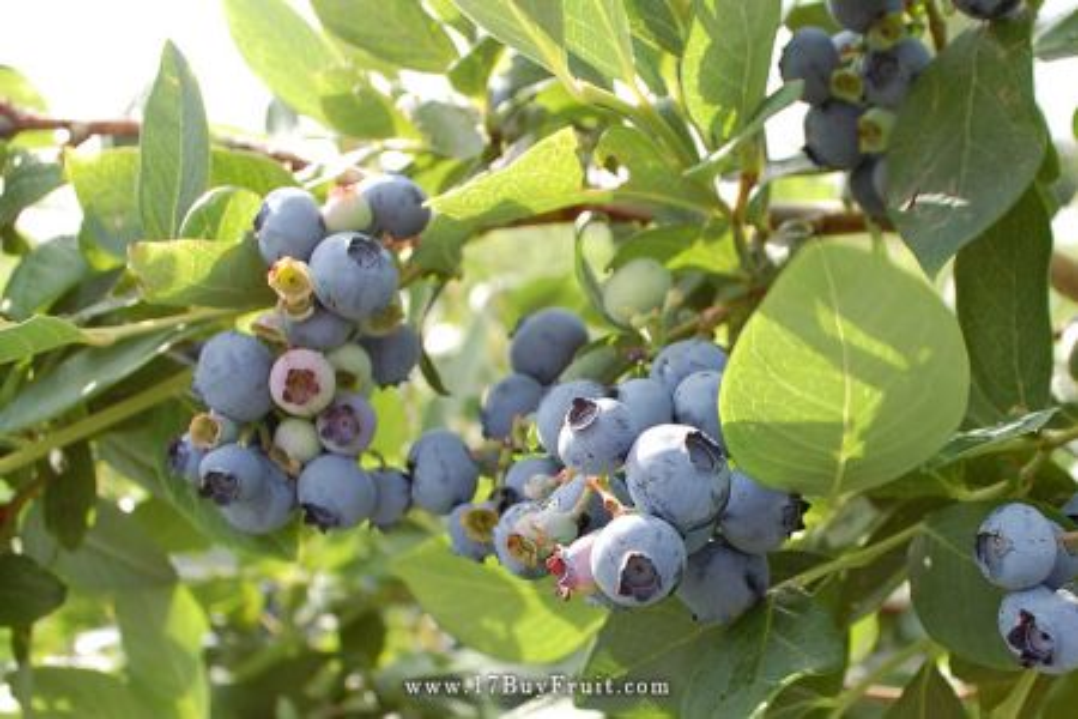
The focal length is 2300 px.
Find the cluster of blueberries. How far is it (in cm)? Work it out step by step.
Position in the image: (619, 480)
Opposite edges: (485, 399), (767, 571)
Apparent size = √((767 - 485)² + (571 - 399)²) = 330 px
True size ≈ 5.1 cm
Depth = focal length × true size / apparent size = 2300 × 5.1 / 330 = 35.5 cm
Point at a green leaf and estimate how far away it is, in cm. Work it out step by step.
Position in the image: (844, 375)
Opposite edges: (762, 480), (916, 274)
Apparent size = √((916 - 762)² + (480 - 274)²) = 257 px
True size ≈ 3.6 cm
Depth = focal length × true size / apparent size = 2300 × 3.6 / 257 = 32.2 cm
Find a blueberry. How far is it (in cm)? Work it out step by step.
Position in the image: (679, 475)
Opposite edges: (638, 437), (717, 514)
Apparent size = √((717 - 638)² + (514 - 437)²) = 110 px
True size ≈ 1.6 cm
Depth = focal length × true size / apparent size = 2300 × 1.6 / 110 = 33.5 cm
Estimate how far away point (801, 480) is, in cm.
34.8
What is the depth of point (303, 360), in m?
0.401
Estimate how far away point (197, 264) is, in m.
0.394
